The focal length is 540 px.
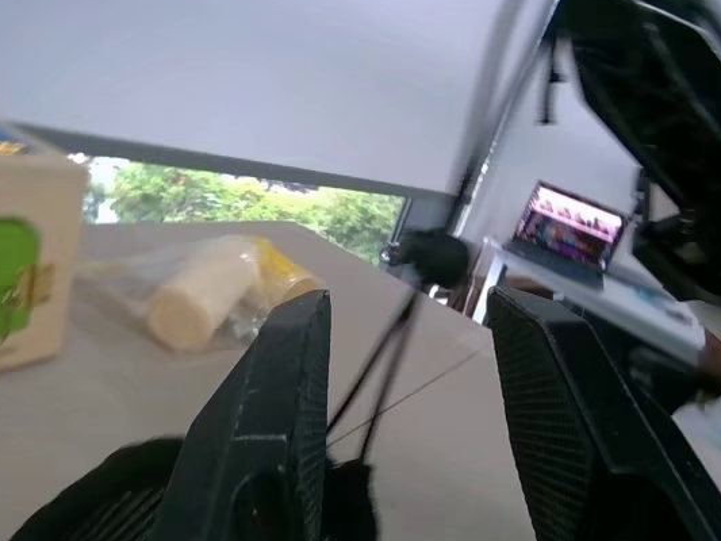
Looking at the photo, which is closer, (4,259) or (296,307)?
(296,307)

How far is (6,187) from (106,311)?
0.181 metres

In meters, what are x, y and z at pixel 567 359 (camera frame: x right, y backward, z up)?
(0.027, -0.070, -0.012)

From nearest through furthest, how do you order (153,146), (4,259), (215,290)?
1. (4,259)
2. (215,290)
3. (153,146)

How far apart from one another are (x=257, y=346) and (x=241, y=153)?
812 mm

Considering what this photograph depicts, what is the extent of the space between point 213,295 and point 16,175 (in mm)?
165

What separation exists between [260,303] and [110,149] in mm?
356

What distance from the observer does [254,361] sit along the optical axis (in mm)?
73

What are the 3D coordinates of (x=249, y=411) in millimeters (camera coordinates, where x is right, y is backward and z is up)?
(-13, -65, -17)

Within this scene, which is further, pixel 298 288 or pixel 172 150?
pixel 172 150

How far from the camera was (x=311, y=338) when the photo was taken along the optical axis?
80 millimetres

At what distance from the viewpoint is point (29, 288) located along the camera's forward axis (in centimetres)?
28.9

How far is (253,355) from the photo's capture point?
0.245 feet

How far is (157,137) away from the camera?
0.710 meters

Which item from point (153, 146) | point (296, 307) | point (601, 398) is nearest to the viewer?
point (601, 398)

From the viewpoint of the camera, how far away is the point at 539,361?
0.075 m

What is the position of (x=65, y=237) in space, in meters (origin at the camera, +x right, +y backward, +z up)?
(-0.165, -0.297, 0.019)

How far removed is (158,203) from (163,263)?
1.511ft

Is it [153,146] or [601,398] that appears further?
[153,146]

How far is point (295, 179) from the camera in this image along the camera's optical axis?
981 mm

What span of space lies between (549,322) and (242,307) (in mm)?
382

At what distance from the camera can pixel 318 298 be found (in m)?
0.097

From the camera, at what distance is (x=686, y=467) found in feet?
0.201
